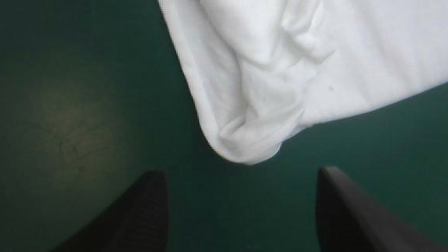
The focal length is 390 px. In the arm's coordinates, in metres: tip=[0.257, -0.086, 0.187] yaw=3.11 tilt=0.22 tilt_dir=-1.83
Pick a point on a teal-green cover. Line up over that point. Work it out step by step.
Teal-green cover: at (63, 84)
Spot straight below the gripper: (232, 122)
Offset right in the picture ≈ -0.094 m
Offset up in the picture ≈ 0.025 m
Picture right, in the arm's axes = (cos(yaw), sin(yaw)) = (cos(3.11), sin(3.11)) = (-1.000, 0.032)
Picture up, in the arm's axes = (-sin(yaw), cos(yaw)) = (-0.032, -1.000)
Move = offset right · picture right + offset up · picture up = -0.094 · (-1.000, 0.032) + 0.025 · (-0.032, -1.000) = (0.093, -0.028) m
Goal = tip + move = (0.257, -0.086) + (0.093, -0.028) = (0.350, -0.114) m
Length of the move = √(0.093² + (-0.028)²) = 0.097 m
Already lined up (within 0.02 m)? 0.097 ≥ 0.02, so no
